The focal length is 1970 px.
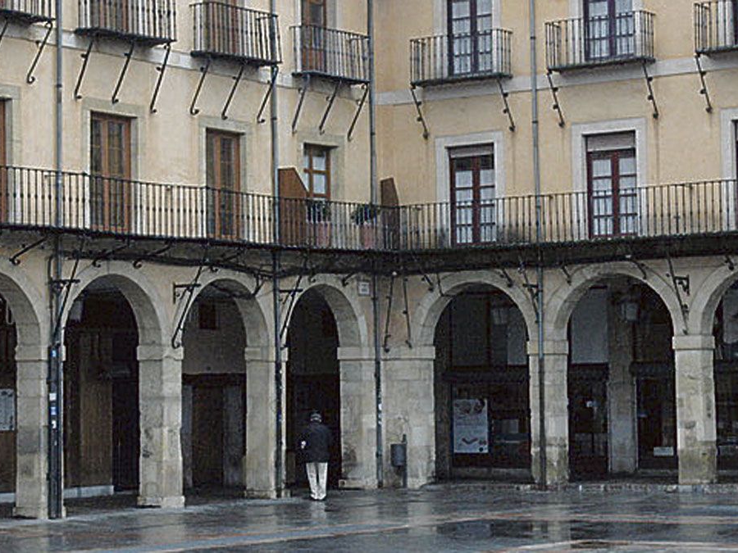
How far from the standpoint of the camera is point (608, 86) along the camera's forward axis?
111ft

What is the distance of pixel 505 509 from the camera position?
2993cm

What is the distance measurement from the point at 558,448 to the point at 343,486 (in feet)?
12.9

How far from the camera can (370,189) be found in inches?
1401

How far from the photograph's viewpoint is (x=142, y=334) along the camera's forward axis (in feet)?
102

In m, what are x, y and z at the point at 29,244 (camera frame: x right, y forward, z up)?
(-4.96, 28.63, 0.47)

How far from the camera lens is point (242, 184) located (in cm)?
3293

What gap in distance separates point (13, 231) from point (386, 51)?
1006 cm

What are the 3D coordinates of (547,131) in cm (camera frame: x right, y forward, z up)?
(312, 3436, 254)

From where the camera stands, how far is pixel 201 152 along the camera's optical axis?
32142mm

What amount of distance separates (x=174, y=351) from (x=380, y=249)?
5202 mm

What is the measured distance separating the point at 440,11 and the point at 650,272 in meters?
6.28

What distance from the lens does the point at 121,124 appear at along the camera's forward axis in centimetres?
3098

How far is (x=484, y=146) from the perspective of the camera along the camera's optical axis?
35137 mm

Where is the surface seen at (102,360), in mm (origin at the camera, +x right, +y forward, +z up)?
(-4649, 34319, -1461)

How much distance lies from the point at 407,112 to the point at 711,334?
7.00m

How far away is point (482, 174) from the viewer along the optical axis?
35.1m

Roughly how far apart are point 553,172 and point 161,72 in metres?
7.34
